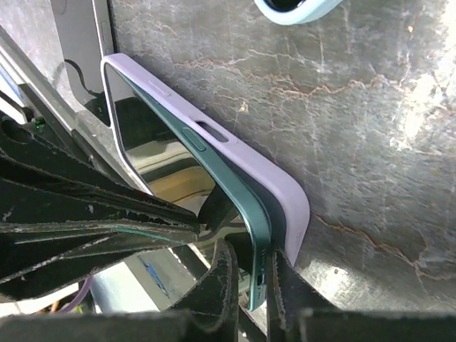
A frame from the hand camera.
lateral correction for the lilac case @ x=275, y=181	Right: 0.007 meters
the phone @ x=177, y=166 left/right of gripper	Left
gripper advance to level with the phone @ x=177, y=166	0.049 meters
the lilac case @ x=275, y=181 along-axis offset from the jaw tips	0.005 meters
